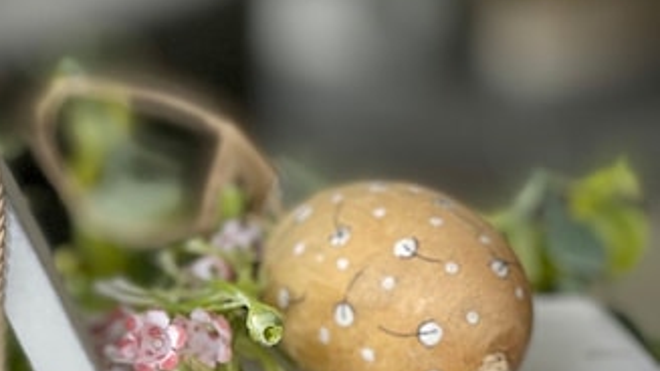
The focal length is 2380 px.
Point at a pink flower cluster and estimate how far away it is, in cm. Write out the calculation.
Location: (162, 343)
Edge pixels: (101, 347), (231, 337)
Size in pixels = sqrt((231 - 101)^2 + (347 - 337)^2) = 130 px
True size: about 2.0 cm
Depth = focal length * true size / size in pixels = 2380 * 2.0 / 130 = 36.6 cm
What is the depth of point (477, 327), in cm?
37.1
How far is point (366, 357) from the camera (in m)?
0.38
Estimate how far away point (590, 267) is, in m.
0.47
